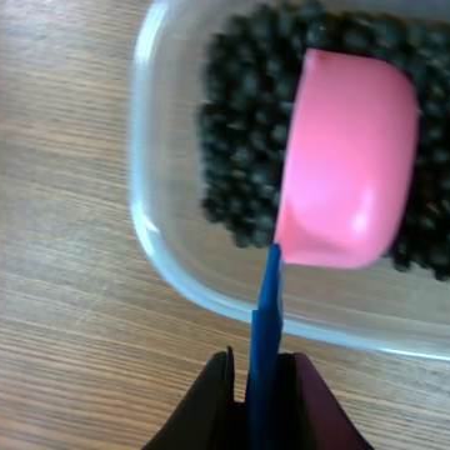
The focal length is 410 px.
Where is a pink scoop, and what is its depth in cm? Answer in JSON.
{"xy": [350, 151], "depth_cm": 13.2}
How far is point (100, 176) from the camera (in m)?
0.210
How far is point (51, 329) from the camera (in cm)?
26.1
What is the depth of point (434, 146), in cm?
15.4
